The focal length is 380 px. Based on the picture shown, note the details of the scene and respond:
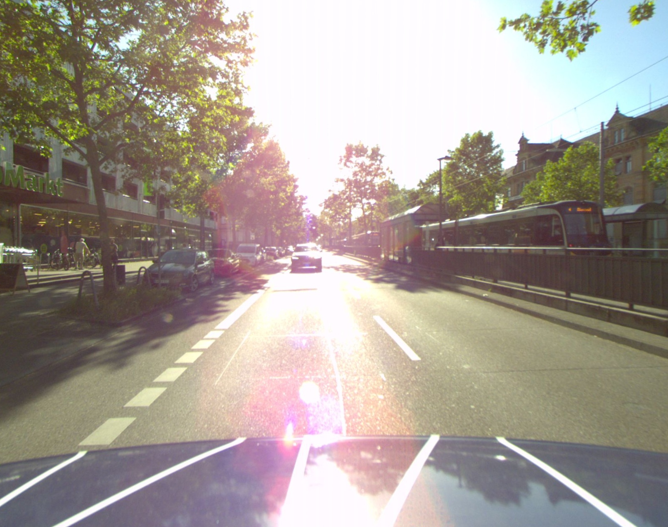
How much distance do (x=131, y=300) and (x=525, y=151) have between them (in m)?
73.9

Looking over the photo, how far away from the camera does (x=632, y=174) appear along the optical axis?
161 feet

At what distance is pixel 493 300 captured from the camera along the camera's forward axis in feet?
32.3

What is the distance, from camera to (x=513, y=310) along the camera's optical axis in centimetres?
851

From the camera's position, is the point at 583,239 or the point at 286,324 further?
the point at 583,239

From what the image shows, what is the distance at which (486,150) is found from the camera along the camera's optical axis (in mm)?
35967

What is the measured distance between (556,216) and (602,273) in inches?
544

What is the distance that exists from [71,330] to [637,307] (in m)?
9.89

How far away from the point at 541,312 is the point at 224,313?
7.18 m

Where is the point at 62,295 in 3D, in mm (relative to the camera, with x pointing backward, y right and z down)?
(-11981, -9075, 1050)

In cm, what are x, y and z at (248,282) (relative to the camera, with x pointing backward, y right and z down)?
(-1688, -393, 86)

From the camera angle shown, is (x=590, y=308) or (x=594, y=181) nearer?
(x=590, y=308)

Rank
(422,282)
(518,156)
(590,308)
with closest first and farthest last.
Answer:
(590,308)
(422,282)
(518,156)

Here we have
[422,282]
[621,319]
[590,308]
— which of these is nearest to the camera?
[621,319]

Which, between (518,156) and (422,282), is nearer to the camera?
(422,282)

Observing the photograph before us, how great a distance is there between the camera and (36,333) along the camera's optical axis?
686cm

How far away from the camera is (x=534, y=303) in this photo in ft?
27.6

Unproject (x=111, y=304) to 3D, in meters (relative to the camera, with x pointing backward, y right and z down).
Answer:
(-8.53, -5.25, 0.97)

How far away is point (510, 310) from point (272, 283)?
10195 mm

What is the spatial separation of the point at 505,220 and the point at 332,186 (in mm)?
18370

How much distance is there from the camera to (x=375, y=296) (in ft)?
38.8

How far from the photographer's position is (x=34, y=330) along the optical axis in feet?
23.4

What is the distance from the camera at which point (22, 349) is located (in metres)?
5.88
